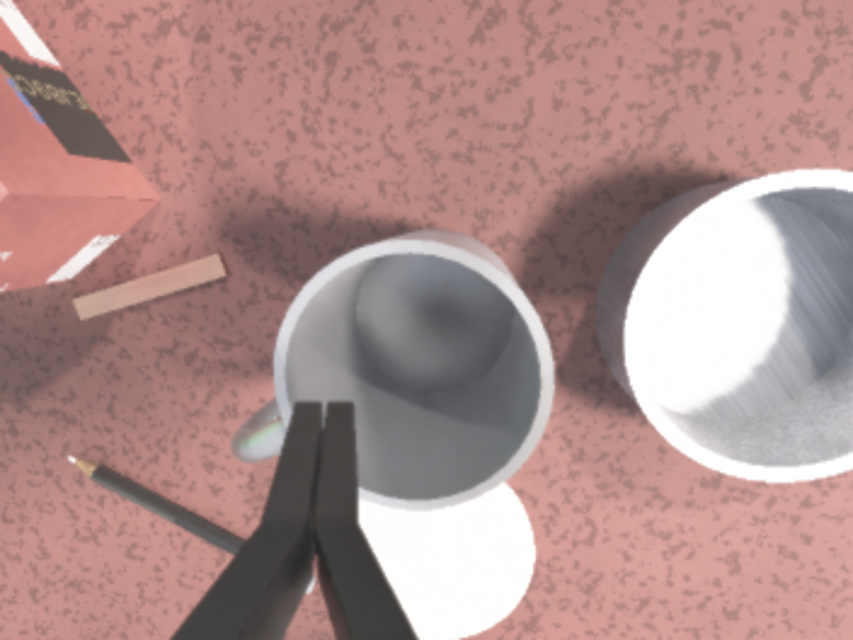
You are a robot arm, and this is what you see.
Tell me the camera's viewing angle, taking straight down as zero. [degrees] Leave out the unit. 12
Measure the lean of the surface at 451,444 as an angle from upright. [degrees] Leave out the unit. 0
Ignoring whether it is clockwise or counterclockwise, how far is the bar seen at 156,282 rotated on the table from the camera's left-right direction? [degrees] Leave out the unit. 16
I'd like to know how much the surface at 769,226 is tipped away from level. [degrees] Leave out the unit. 0
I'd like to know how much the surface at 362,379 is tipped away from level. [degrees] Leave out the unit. 90
